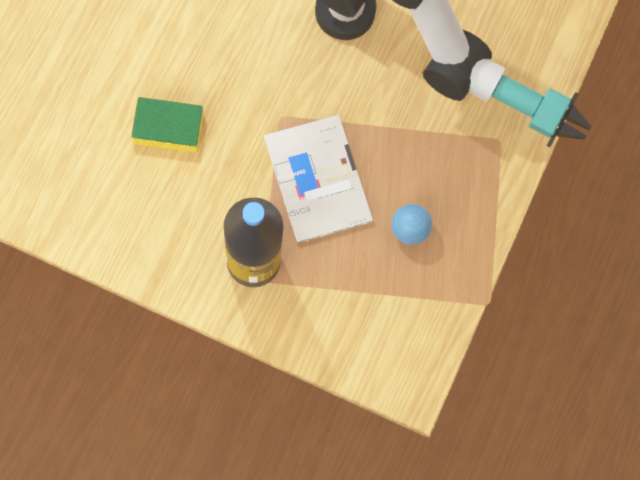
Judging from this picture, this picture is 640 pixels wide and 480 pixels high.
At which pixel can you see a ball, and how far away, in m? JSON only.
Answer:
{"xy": [411, 224], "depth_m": 2.225}

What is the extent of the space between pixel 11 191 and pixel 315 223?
500 mm

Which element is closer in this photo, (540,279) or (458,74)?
(458,74)

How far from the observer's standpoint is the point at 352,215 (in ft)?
7.473

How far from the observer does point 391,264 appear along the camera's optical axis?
2.276 m

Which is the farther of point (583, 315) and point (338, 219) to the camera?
point (583, 315)

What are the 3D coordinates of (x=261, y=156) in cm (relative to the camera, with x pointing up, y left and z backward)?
(13.9, 9.7, -230.9)

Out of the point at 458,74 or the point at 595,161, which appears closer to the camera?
the point at 458,74

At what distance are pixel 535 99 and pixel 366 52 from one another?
323 millimetres

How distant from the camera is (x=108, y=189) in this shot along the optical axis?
7.492ft

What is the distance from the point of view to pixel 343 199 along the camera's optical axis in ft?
7.492

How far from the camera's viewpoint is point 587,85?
9.999ft

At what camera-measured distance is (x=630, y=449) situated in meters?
2.864

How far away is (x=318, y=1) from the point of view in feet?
7.681

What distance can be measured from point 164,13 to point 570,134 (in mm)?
713

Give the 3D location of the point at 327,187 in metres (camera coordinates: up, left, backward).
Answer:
(0.086, -0.012, -2.287)

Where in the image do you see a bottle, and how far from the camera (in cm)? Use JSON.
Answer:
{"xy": [253, 241], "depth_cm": 200.7}

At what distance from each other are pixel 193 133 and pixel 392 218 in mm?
353

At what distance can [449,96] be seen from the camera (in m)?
2.238
